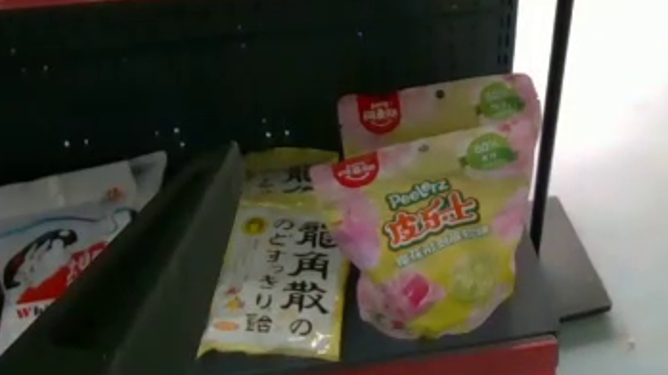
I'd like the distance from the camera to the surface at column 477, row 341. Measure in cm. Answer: ~58.8 cm
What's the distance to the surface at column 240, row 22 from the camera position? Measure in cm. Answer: ~69.8 cm
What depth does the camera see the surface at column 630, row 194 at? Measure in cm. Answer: ~130.0 cm
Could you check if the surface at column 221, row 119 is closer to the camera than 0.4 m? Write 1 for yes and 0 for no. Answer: 0
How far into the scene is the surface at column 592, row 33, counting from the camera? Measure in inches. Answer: ~65.1 in
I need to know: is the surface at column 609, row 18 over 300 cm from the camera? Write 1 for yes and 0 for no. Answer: 0
